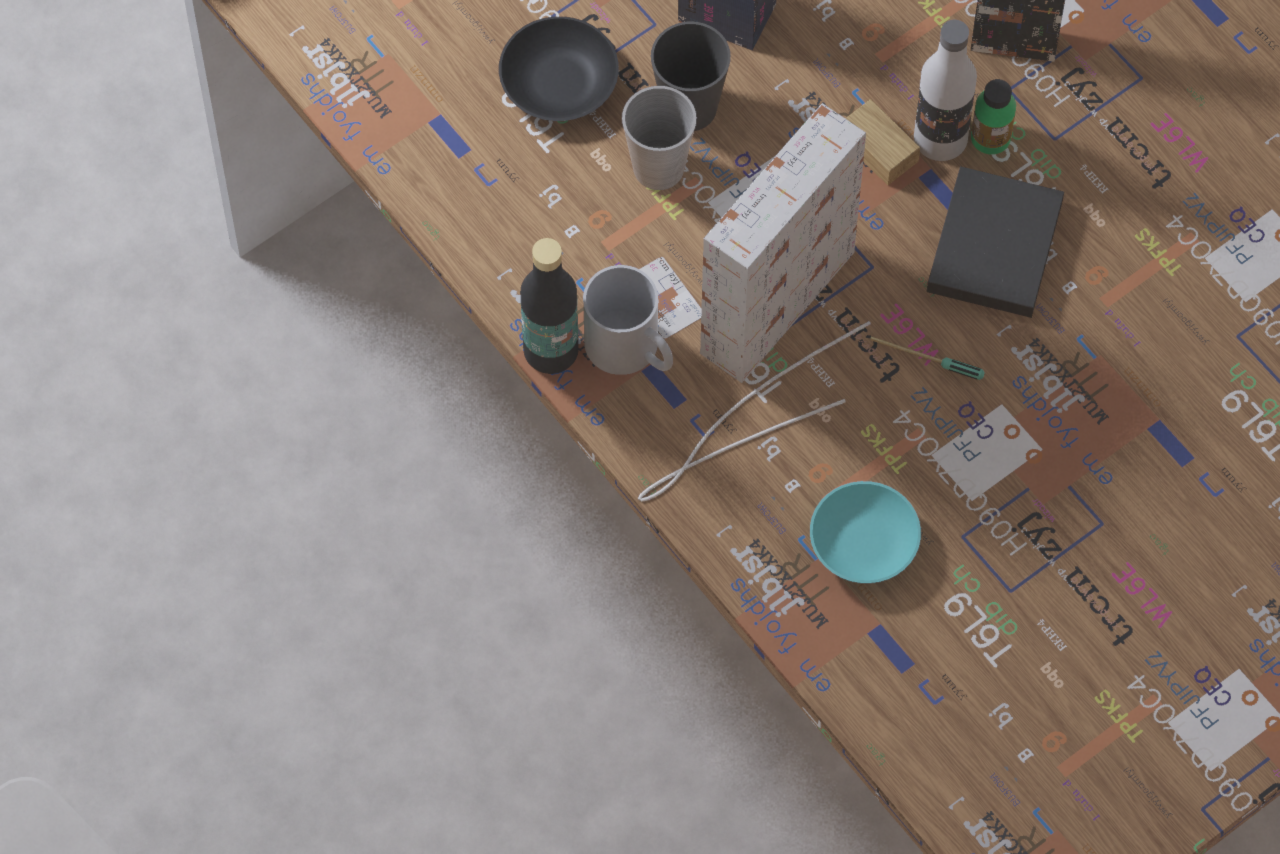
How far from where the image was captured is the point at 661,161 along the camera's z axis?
460.4cm

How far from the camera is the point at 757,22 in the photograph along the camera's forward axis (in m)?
4.720

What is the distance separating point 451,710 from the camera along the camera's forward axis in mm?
5128

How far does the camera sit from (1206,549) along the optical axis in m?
4.501

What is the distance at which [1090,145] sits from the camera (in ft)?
15.442

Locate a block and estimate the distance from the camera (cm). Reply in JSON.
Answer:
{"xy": [884, 143], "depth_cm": 466.9}

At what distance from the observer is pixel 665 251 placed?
15.258 ft

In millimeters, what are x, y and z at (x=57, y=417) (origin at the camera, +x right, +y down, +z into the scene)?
(-726, -12, 5292)

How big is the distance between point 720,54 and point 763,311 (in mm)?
337

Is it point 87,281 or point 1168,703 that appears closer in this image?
point 1168,703

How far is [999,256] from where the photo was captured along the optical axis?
15.156 ft

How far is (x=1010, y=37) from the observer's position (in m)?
4.717

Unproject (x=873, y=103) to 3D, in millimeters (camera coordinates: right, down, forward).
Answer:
(258, -357, 4690)

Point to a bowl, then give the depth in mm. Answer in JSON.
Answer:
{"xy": [865, 532], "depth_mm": 4505}

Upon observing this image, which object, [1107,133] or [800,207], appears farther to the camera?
[1107,133]

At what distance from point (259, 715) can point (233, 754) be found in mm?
58

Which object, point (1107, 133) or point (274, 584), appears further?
point (274, 584)

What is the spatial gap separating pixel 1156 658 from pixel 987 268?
47.5 cm

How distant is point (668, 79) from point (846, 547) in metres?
0.585
